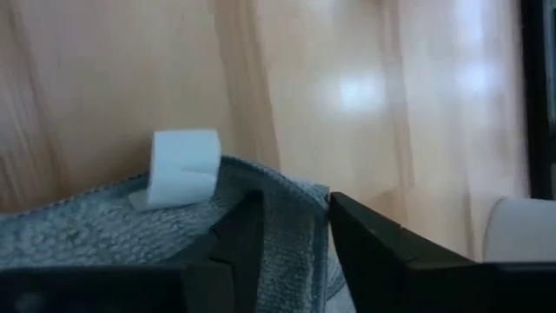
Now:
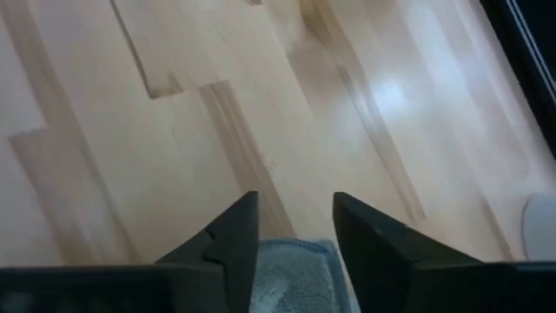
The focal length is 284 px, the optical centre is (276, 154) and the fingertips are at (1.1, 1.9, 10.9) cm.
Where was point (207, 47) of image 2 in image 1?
out of view
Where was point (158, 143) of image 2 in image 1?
out of view
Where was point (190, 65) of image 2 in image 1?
out of view
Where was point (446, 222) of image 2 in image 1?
[431, 199]
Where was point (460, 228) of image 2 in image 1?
[441, 210]
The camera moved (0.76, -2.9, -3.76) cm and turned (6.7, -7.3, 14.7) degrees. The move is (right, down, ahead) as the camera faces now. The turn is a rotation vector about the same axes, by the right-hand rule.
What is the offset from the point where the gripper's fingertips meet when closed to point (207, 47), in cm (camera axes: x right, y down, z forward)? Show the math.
In image 1: out of view, so can't triangulate
Estimated depth ≈ 15.9 cm
Right of the camera = (x − centre x) × depth / focal length = (207 − 276) × 15.9 / 284 = -3.9 cm
Down from the camera = (y − centre y) × depth / focal length = (47 − 154) × 15.9 / 284 = -6.0 cm
From the fingertips = (right, down, depth) − fingertips = (-3.9, -6.0, 15.9) − (1.1, 1.9, 10.9) = (-5.0, -7.9, 5.0) cm
Between the fingers? no
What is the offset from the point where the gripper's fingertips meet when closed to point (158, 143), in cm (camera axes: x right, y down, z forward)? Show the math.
In image 1: out of view, so can't triangulate
Estimated depth ≈ 13.7 cm
Right of the camera = (x − centre x) × depth / focal length = (158 − 276) × 13.7 / 284 = -5.7 cm
Down from the camera = (y − centre y) × depth / focal length = (143 − 154) × 13.7 / 284 = -0.5 cm
From the fingertips = (right, down, depth) − fingertips = (-5.7, -0.5, 13.7) − (1.1, 1.9, 10.9) = (-6.8, -2.4, 2.8) cm
Between the fingers? no
